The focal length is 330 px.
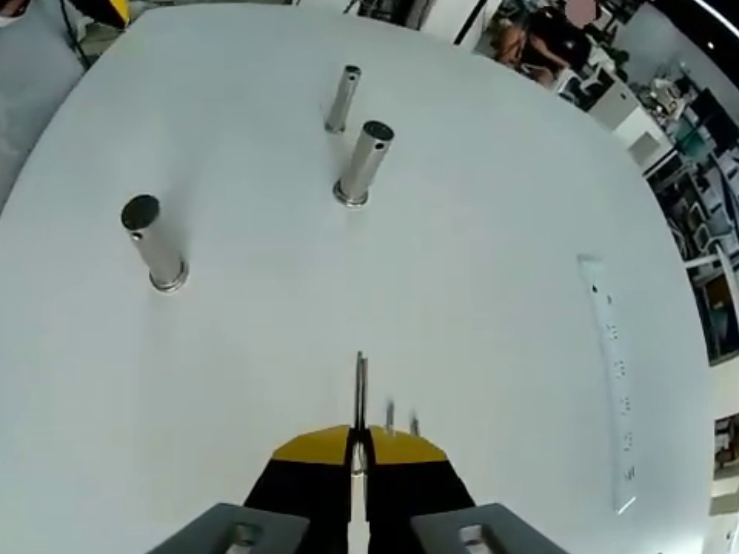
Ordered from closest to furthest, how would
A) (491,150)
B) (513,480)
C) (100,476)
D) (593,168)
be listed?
(100,476), (513,480), (491,150), (593,168)

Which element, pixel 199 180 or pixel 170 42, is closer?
pixel 199 180

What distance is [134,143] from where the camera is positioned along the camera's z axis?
0.197 meters

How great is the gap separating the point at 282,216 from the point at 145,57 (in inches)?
11.35

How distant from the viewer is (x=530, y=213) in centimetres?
31.3

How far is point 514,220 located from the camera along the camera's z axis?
0.974 ft

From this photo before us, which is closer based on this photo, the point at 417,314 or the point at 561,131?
the point at 417,314

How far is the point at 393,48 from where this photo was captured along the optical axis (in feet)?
1.261

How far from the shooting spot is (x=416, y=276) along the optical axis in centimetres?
22.9

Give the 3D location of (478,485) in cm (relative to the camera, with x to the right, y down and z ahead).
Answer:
(7.6, 13.9, 18.0)

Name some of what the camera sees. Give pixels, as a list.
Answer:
- thin cotter pin (361, 383)

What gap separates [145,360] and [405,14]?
870mm

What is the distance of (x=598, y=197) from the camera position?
0.412m

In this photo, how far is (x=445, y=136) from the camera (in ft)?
1.039

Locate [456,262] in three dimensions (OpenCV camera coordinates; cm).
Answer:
(6.8, -1.1, 24.7)

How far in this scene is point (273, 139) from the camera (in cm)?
24.0

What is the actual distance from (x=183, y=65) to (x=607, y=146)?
0.828 metres

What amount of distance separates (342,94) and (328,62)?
13.6 cm
